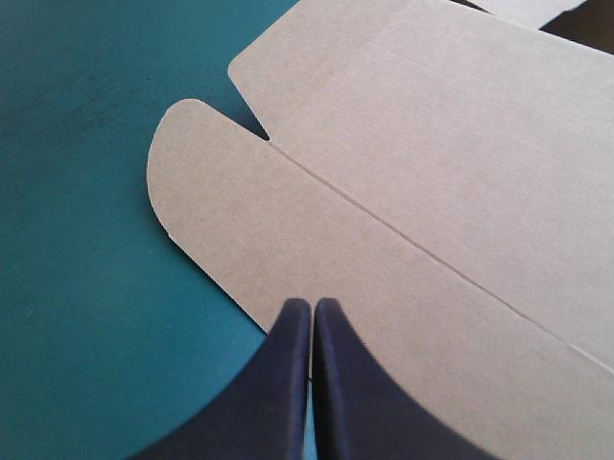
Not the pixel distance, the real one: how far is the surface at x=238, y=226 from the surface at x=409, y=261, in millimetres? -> 120 mm
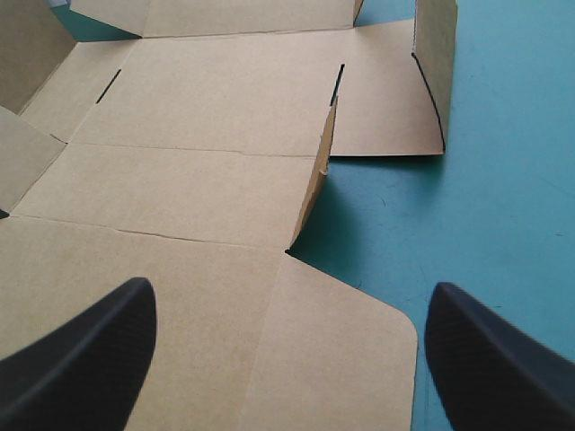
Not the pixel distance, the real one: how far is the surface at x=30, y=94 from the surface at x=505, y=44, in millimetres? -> 516 mm
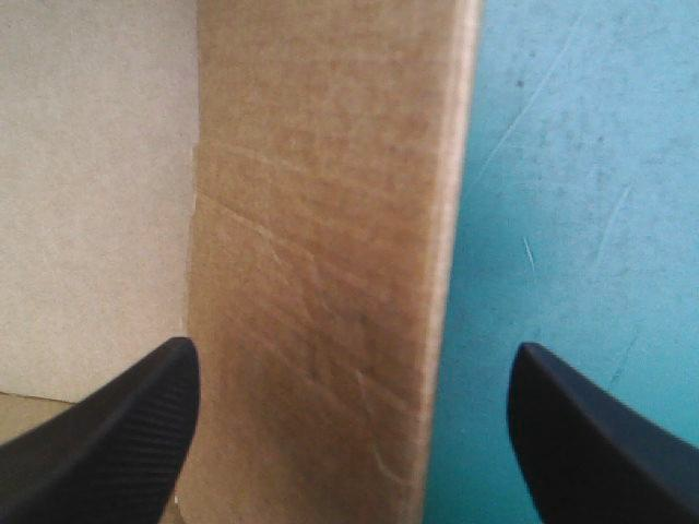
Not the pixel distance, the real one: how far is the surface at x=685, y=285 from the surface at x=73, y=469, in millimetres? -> 183 mm
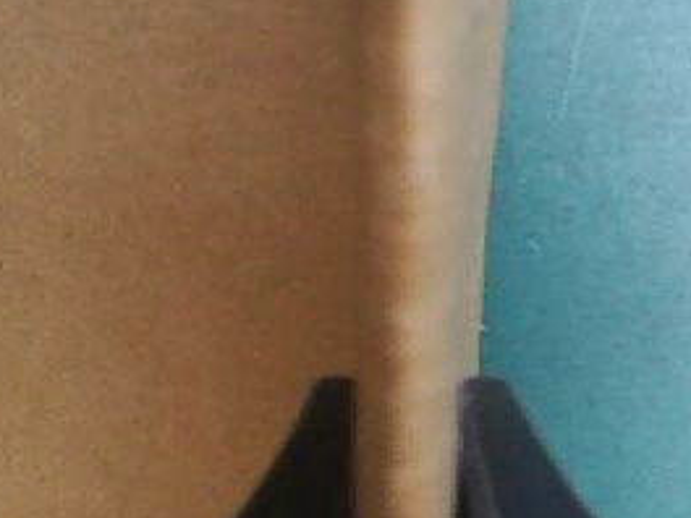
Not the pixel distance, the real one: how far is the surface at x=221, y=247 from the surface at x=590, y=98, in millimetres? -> 99 mm
